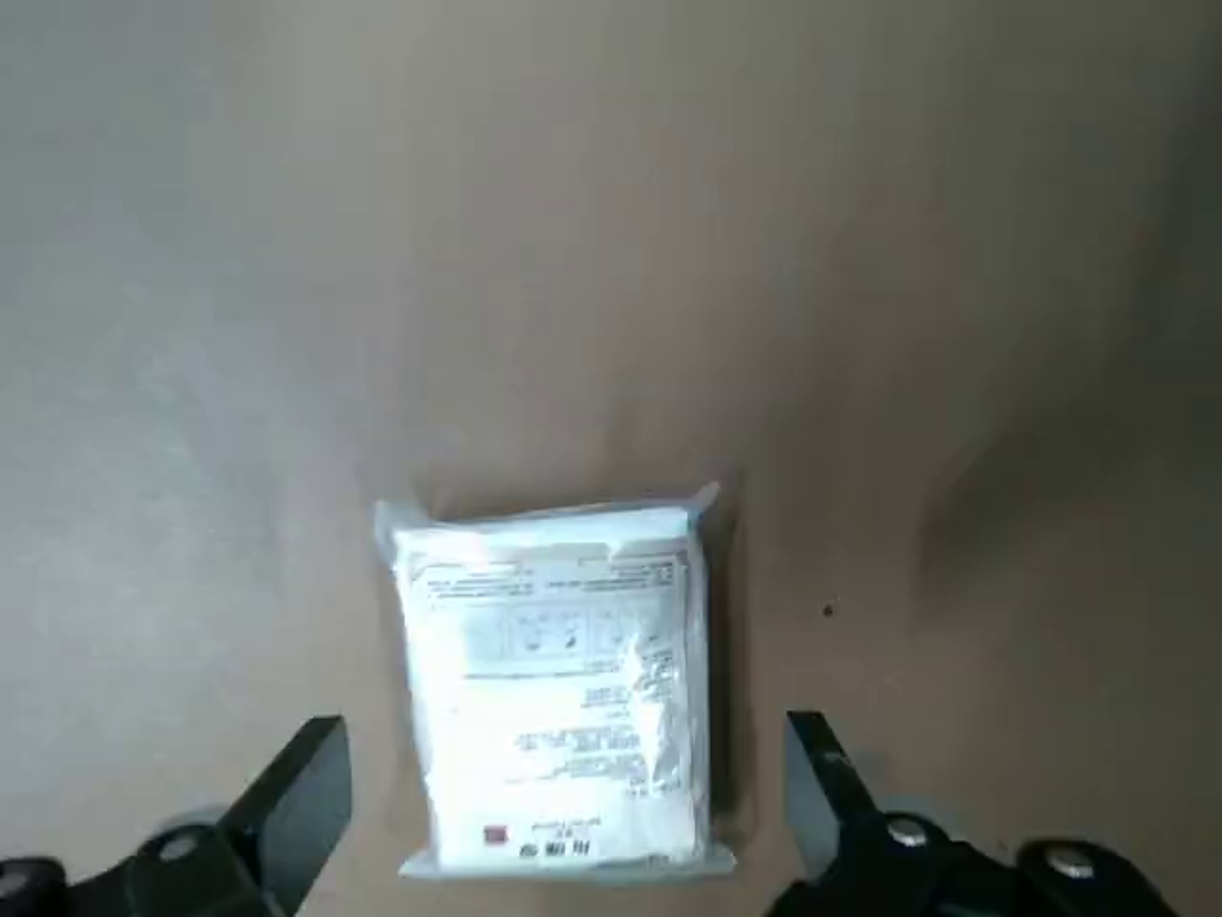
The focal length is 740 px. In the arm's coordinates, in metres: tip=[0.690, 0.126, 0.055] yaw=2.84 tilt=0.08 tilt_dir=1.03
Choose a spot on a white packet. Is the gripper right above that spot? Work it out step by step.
White packet: at (558, 629)
Where the gripper would land: (580, 669)
Error right in the image ≈ -0.005 m
Error up in the image ≈ 0.010 m
Image right, in the arm's axes = (cos(yaw), sin(yaw)) = (cos(2.84), sin(2.84)) = (-0.955, 0.297)
Image up, in the arm's axes = (-sin(yaw), cos(yaw)) = (-0.297, -0.955)
Move = error right × image right + error up × image up = -0.005 × (-0.955, 0.297) + 0.010 × (-0.297, -0.955) = (0.002, -0.011) m
Goal = tip + move = (0.690, 0.126) + (0.002, -0.011) = (0.692, 0.115) m
Distance to move = √(0.002² + (-0.011)²) = 0.011 m
Lined up (within 0.02 m)? 0.011 < 0.02, so yes
